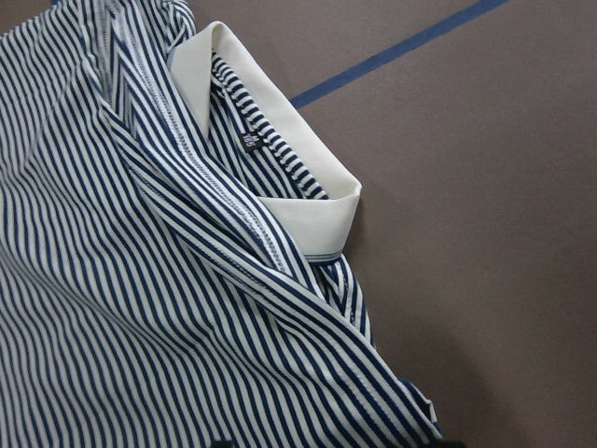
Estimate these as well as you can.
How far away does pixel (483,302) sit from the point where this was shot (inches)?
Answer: 9.3 inches
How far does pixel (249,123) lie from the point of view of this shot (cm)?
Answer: 29.0 centimeters
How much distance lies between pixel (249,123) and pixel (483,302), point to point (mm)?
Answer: 182 millimeters
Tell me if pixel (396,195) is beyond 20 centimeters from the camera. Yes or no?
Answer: Yes
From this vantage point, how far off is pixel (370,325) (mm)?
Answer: 247 millimeters
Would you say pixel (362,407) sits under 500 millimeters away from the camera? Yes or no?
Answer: Yes
